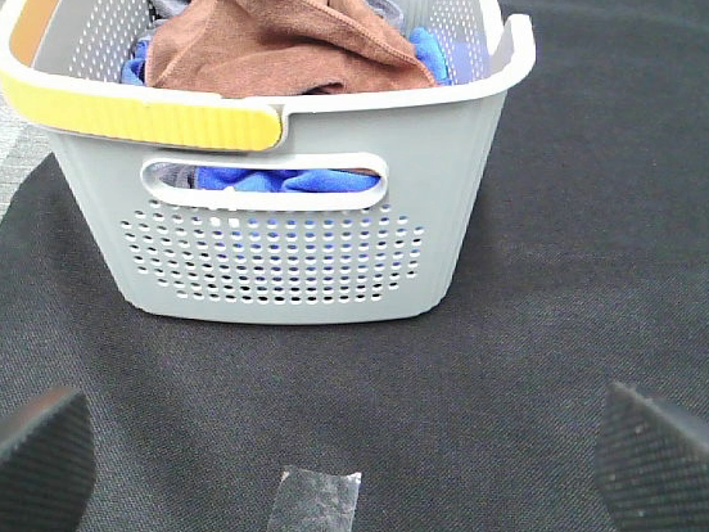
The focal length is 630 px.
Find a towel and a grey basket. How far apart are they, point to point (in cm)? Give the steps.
Towel: at (284, 43), depth ≈ 46.5 cm
Grey basket: at (321, 261), depth ≈ 36.6 cm
Difference across the image ≈ 16.3 cm
Depth difference = 46.5 - 36.6 = 9.9 cm
Total distance = √(difference across the image² + depth difference²) = √(16.3² + 9.9²) = 19.1 cm
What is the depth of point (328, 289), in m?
0.391
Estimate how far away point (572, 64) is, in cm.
63.3
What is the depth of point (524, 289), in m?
0.452
